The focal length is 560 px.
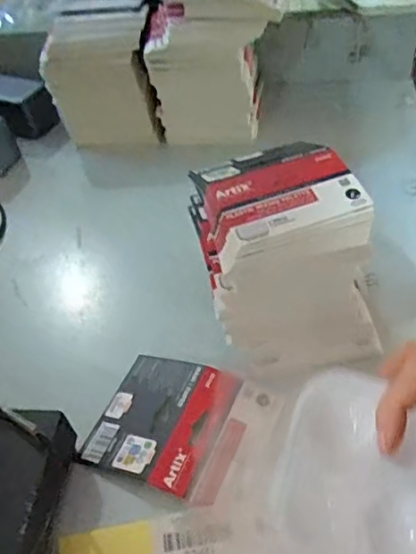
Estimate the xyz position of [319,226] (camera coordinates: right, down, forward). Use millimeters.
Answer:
(75, -34, 374)

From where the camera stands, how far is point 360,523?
0.828 ft

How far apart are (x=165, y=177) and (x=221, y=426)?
0.338 metres

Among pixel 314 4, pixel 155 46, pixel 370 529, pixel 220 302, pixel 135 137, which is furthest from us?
pixel 314 4

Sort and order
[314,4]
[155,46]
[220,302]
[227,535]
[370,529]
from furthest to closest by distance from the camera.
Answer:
1. [314,4]
2. [155,46]
3. [220,302]
4. [227,535]
5. [370,529]

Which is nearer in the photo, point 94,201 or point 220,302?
point 220,302

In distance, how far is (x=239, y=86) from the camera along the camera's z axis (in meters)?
0.635

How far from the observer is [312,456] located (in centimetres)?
25.6

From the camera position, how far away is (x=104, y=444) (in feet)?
1.330

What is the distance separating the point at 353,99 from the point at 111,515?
0.566 metres

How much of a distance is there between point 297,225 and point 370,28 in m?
0.442

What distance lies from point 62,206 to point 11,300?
0.133 m

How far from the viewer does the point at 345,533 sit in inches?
9.89

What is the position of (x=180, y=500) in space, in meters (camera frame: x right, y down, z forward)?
(-0.018, 0.150, 0.363)

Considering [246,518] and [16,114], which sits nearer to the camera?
[246,518]

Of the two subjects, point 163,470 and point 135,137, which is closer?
point 163,470

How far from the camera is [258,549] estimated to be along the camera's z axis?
335mm

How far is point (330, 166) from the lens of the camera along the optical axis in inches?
16.15

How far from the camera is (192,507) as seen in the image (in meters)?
0.358

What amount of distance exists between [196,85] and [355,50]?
21.9 centimetres

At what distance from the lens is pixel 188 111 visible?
0.657 m

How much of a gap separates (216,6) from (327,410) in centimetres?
48.0

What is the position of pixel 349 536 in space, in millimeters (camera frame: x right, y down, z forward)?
(67, 123, 251)
